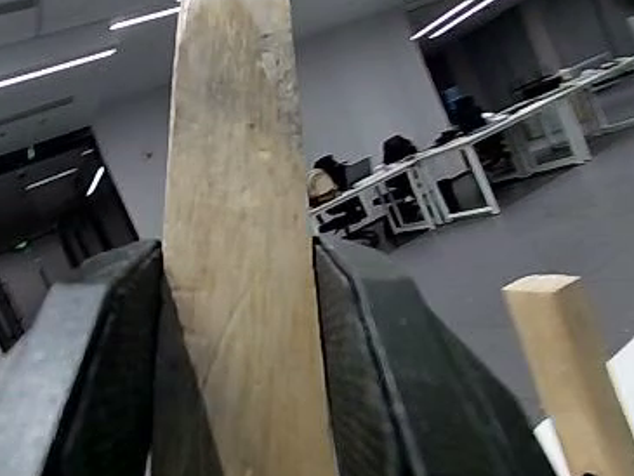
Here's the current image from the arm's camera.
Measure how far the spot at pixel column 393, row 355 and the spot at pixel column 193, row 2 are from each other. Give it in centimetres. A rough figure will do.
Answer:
9 centimetres.
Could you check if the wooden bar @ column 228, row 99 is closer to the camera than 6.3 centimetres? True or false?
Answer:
False.
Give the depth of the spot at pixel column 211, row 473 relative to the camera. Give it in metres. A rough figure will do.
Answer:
0.08 metres.
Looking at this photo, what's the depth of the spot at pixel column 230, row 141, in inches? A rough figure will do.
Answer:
4 inches.
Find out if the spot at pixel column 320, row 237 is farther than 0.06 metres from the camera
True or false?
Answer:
True.
